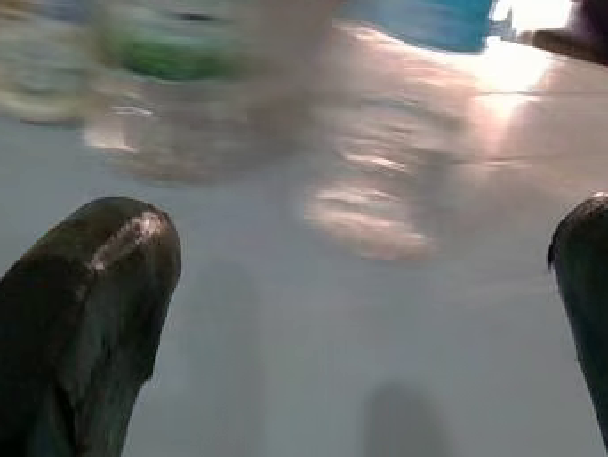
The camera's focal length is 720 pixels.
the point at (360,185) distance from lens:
301 millimeters.
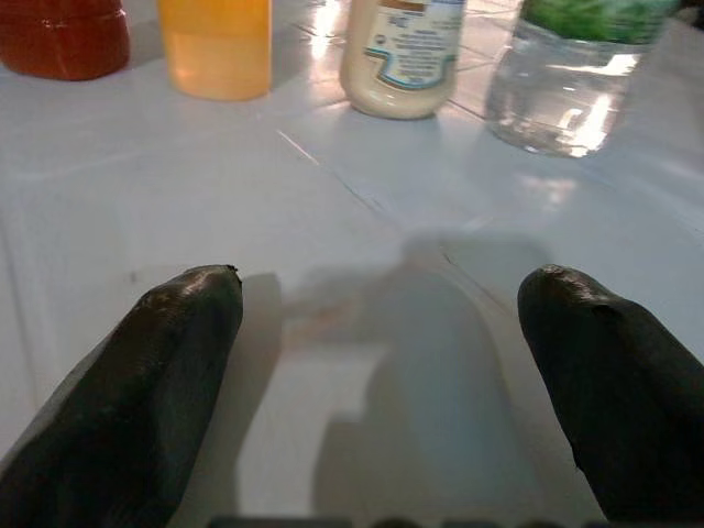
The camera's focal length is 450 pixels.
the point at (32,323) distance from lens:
110 millimeters.
